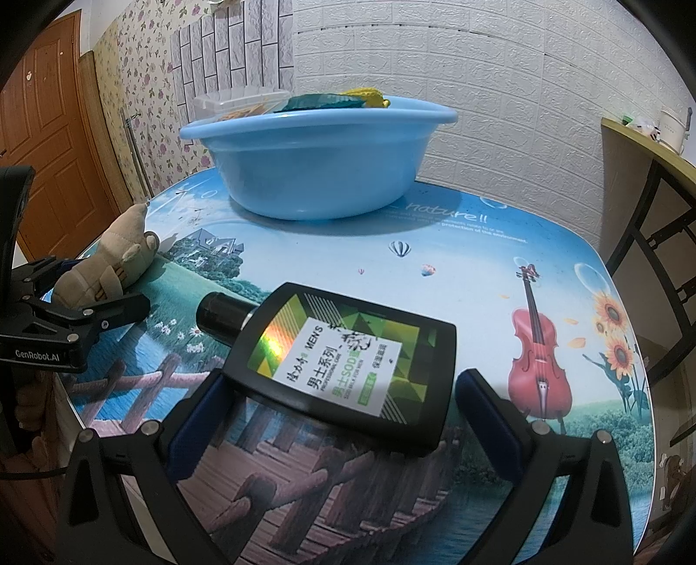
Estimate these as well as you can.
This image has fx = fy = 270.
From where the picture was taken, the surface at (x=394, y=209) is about 234 mm away.
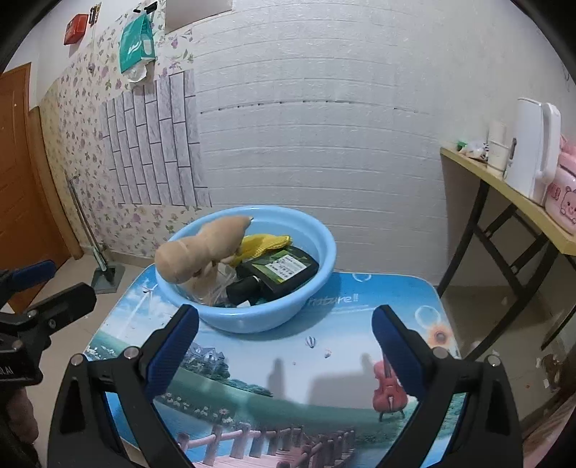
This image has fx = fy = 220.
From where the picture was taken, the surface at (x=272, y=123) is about 672 mm away.
